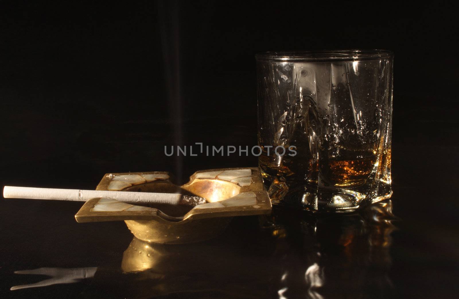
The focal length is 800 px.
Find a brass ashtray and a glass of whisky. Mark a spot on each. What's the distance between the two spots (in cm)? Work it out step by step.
Brass ashtray: at (181, 217), depth ~ 34.8 cm
Glass of whisky: at (326, 127), depth ~ 37.3 cm
Difference across the image ~ 7.7 cm
Depth difference = 37.3 - 34.8 = 2.5 cm
Total distance = sqrt(difference across the image**2 + depth difference**2) = sqrt(7.7**2 + 2.5**2) = 8.1 cm
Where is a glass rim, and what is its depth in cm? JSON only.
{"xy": [324, 56], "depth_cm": 39.7}
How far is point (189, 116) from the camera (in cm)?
49.3
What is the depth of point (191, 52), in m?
0.478
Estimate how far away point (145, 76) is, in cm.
48.5
